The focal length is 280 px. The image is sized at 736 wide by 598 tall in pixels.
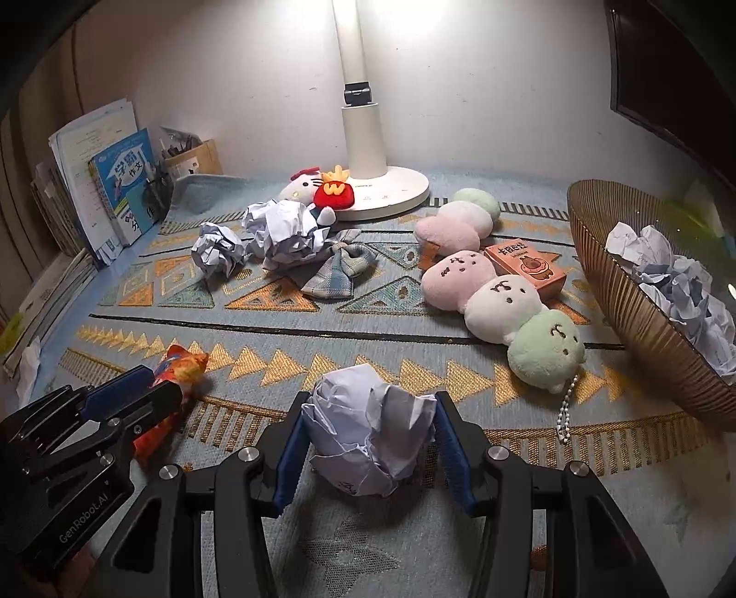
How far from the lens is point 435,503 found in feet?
0.34

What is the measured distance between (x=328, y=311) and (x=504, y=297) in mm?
114

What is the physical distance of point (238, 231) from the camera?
0.30 meters

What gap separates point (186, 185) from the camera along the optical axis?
13.30 inches

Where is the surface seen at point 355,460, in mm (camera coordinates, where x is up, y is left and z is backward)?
(-47, 5, -91)

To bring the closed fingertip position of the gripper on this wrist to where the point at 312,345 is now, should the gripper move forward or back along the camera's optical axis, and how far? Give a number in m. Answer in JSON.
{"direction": "forward", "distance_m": 0.044}

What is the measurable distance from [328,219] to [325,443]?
18.9 centimetres

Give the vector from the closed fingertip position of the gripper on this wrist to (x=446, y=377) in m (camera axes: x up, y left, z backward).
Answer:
(0.009, -0.039, -0.019)

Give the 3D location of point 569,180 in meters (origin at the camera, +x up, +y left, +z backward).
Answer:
(0.223, -0.302, -0.310)

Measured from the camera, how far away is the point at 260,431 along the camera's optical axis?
0.14 m

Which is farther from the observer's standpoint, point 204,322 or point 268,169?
point 268,169

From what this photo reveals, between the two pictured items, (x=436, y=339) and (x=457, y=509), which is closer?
(x=457, y=509)

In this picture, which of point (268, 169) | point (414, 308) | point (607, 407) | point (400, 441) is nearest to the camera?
point (400, 441)

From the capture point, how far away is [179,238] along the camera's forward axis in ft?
1.09

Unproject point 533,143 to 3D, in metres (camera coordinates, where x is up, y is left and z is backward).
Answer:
(0.259, -0.230, -0.292)

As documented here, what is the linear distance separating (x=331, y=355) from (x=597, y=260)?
0.16m

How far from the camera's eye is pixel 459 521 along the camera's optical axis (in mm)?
97

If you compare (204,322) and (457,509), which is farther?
(204,322)

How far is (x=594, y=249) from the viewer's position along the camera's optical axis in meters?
0.11

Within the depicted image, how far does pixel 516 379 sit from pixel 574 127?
1.284ft

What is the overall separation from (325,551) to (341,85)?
47.3 centimetres

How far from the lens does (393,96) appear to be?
0.29 m

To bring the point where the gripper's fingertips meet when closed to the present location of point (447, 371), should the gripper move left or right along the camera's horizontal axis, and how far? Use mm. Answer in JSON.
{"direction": "right", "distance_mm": 41}

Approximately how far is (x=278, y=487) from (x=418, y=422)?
0.06m

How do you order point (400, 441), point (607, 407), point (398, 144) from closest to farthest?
point (400, 441) < point (607, 407) < point (398, 144)

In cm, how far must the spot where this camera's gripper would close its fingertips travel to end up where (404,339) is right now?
5.2

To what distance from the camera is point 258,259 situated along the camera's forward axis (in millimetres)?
252
